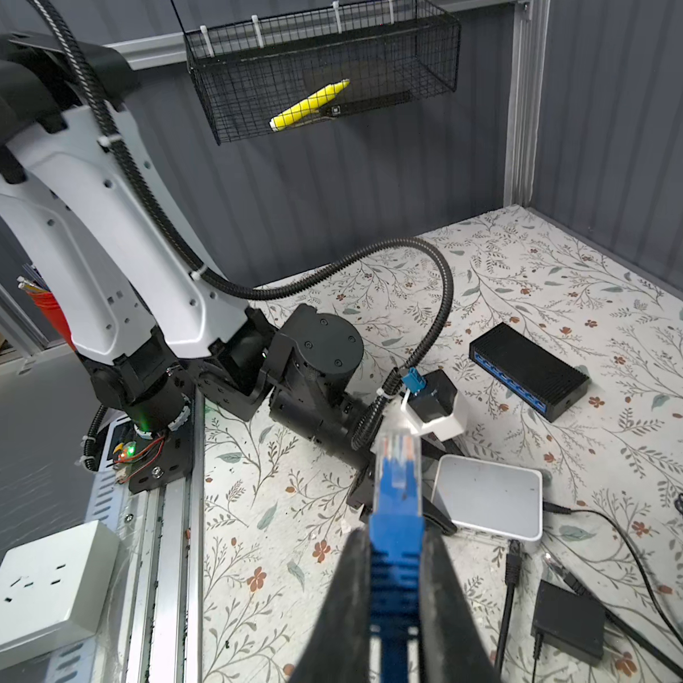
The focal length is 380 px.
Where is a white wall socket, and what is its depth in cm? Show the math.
Position in the image: (41, 585)
Endpoints: (19, 545), (56, 649)
Apparent span = sqrt((56 - 19)^2 + (649 - 545)^2) = 110 px
Real span: about 10.1 cm
Depth = focal length * real span / apparent span = 380 * 10.1 / 110 = 34.9 cm
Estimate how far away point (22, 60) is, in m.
0.24
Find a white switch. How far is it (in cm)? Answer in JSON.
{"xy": [491, 497], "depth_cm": 37.5}
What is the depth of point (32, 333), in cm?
67.6
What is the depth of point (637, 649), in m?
0.30
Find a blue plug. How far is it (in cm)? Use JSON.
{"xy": [397, 491], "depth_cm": 9.2}
